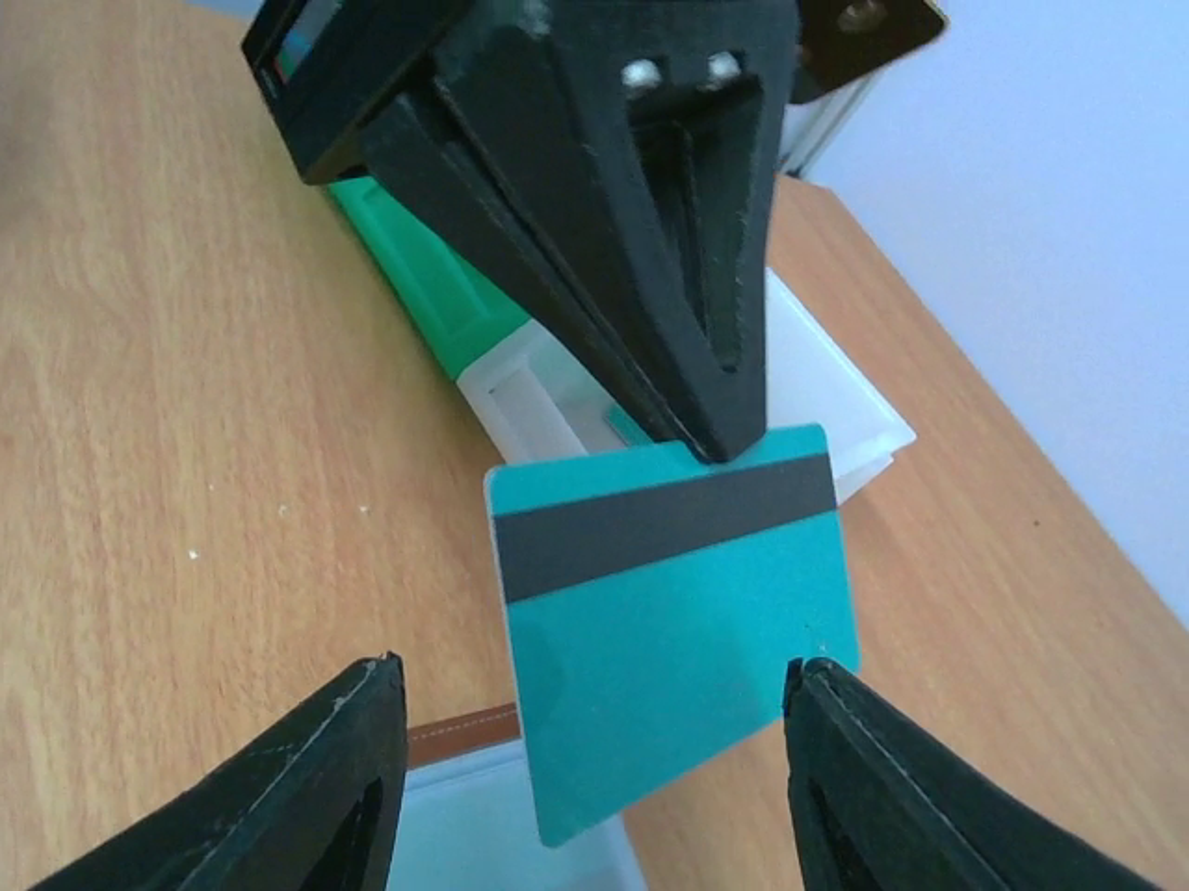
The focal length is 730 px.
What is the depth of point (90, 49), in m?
0.373
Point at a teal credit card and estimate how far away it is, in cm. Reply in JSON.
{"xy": [666, 576], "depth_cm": 11.8}
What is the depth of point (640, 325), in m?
0.112
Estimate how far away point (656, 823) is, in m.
0.254
